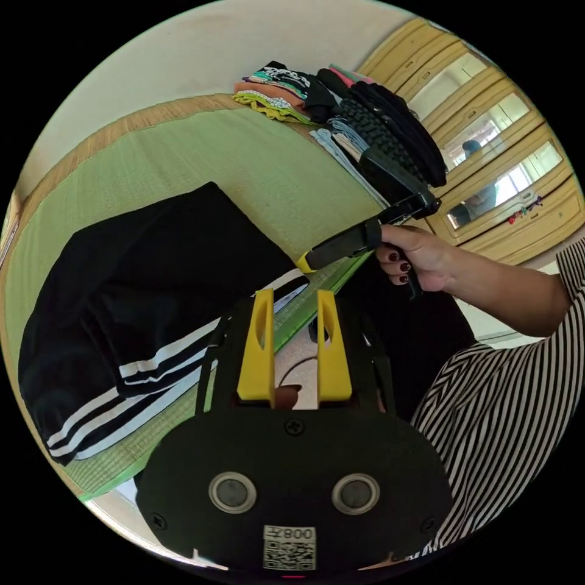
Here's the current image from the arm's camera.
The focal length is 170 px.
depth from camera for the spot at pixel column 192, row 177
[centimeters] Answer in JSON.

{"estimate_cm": 25.5}

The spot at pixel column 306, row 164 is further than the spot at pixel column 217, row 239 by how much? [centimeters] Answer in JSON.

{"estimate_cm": 17.1}

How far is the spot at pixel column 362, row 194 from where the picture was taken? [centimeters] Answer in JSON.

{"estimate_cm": 44.2}

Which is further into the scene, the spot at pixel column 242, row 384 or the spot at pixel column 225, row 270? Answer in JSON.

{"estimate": "spot at pixel column 225, row 270"}

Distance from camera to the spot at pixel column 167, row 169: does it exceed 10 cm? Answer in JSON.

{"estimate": true}

